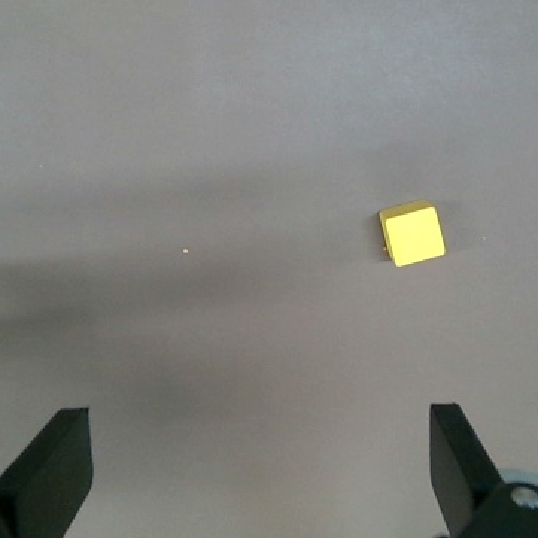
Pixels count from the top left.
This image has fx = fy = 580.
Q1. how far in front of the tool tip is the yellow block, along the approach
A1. Approx. 0.390 m.

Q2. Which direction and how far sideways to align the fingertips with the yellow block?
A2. Right: 0.120 m.

